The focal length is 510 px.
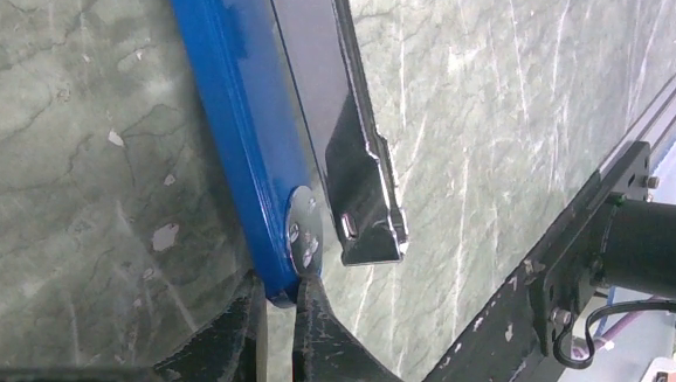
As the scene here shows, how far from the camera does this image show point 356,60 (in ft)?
0.423

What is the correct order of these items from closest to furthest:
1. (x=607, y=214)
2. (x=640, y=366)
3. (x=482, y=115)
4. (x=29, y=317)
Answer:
(x=29, y=317) < (x=482, y=115) < (x=607, y=214) < (x=640, y=366)

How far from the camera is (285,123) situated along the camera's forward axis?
13.6 centimetres

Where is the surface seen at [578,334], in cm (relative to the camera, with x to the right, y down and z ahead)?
(16.0, 9.6, 33.9)

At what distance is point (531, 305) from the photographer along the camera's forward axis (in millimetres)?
314

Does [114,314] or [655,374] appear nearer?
[114,314]

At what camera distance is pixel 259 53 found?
12.7cm

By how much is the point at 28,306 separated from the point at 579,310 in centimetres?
32.4

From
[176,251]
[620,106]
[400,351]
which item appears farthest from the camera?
[620,106]

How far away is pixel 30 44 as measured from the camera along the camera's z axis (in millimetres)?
104

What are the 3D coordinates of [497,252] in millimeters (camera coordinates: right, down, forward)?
(85, 34, 276)

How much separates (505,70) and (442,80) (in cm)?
5.6

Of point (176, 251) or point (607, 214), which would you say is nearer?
point (176, 251)

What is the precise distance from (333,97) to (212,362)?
0.076 m

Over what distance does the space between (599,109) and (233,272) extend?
30.6cm

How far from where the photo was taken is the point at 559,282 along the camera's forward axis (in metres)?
0.318

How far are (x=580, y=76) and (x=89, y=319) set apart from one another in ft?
1.020

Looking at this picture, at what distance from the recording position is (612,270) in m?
0.345

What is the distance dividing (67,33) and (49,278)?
55 millimetres

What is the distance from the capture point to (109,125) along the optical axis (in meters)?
0.118

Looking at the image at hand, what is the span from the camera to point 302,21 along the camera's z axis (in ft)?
0.416

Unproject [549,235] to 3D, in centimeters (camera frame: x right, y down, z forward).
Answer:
(13.1, 2.8, 32.2)

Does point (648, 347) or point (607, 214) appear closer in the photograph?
point (607, 214)
